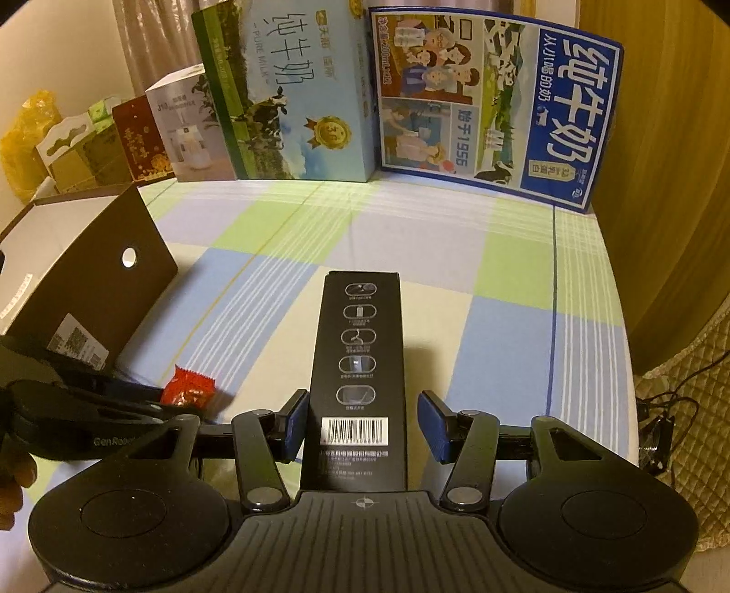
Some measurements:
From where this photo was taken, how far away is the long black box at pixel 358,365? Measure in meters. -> 0.143 m
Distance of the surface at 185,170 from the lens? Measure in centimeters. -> 47.1 cm
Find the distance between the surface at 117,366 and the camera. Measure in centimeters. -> 26.6 cm
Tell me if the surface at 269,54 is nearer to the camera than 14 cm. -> no
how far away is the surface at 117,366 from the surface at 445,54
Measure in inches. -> 18.5 in
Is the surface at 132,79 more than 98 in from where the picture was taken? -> no
